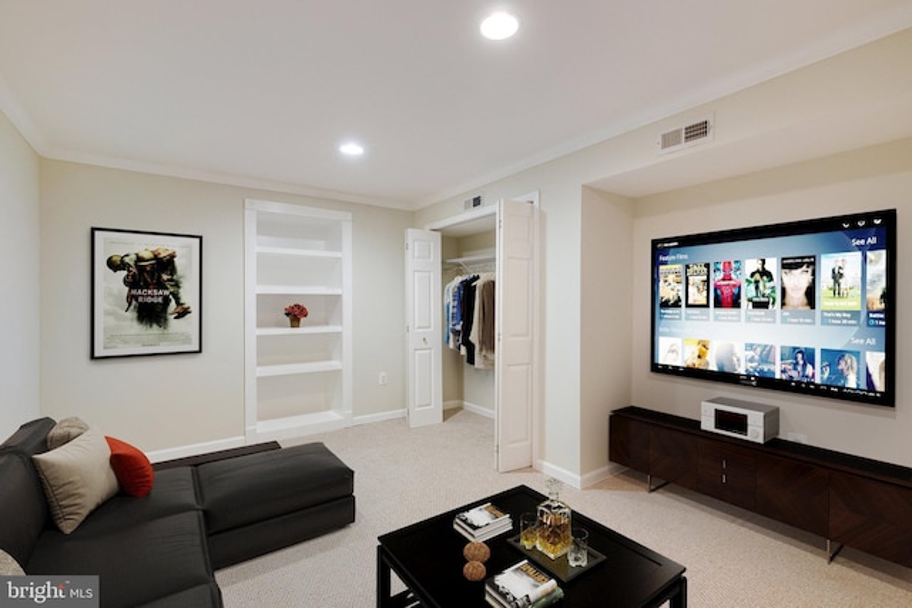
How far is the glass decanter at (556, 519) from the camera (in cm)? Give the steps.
Opposite edges: (554, 478), (554, 559)
Real span ≈ 31.0 cm
Span in pixels = 559 − 478 = 81 px
Focal length ≈ 430 px
Depth = focal length × real span ÷ span in pixels = 430 × 31.0 ÷ 81 = 164.6 cm
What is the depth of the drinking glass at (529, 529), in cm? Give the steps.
Opposite edges: (528, 512), (527, 549)
Real span ≈ 14.8 cm
Span in pixels = √((528 − 527)² + (549 − 512)²) = 37 px
Depth = focal length × real span ÷ span in pixels = 430 × 14.8 ÷ 37 = 172.0 cm
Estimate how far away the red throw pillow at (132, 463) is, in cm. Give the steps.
Opposite edges: (113, 437), (138, 497)
Real span ≈ 32.7 cm
Span in pixels = √((138 − 113)² + (497 − 437)²) = 65 px
Depth = focal length × real span ÷ span in pixels = 430 × 32.7 ÷ 65 = 216.3 cm
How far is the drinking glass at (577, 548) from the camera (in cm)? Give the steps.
Opposite edges: (577, 527), (577, 568)
Real span ≈ 15.0 cm
Span in pixels = 568 − 527 = 41 px
Depth = focal length × real span ÷ span in pixels = 430 × 15.0 ÷ 41 = 157.3 cm
